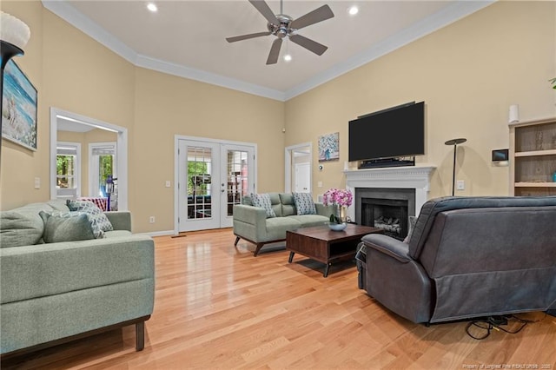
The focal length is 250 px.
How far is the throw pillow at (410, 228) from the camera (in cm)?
197.7
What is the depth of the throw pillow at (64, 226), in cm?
161.0
